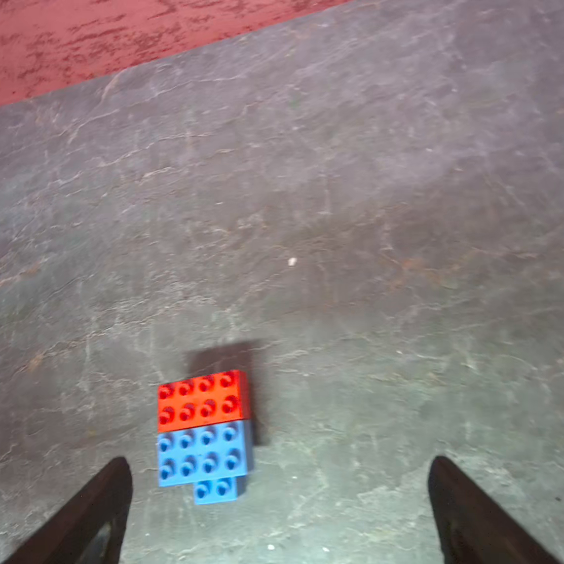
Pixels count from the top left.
> Tell me the actual length of the blue lego brick at <207, 453>.
A. 36 mm B. 67 mm
B. 67 mm
> What does the red lego brick at <207, 399> measure lengthwise?
A. 67 mm B. 37 mm
A. 67 mm
